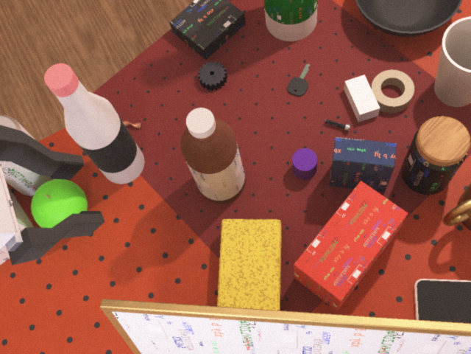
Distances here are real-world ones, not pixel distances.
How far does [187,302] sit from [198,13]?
1.366ft

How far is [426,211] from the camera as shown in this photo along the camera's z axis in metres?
0.729

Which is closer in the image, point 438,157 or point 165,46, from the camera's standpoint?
point 438,157

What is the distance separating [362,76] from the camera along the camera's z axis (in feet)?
2.574

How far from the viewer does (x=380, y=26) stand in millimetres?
779

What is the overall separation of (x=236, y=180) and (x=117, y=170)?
0.159 meters

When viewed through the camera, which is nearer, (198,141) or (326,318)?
(326,318)

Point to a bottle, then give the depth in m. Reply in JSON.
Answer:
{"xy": [213, 157], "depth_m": 0.637}

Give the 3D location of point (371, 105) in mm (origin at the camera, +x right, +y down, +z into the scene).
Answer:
(182, -96, 767)

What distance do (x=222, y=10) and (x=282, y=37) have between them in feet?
0.319

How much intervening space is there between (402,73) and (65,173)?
1.619ft

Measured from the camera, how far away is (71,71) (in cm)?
58.6

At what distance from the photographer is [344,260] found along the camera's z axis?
644 mm

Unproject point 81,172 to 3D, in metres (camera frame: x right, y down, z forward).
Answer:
(-0.215, -0.006, 0.802)

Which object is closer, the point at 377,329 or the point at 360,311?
the point at 377,329

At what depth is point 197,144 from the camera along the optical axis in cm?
62.6

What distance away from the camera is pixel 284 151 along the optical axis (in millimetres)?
780

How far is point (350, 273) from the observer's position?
0.638m
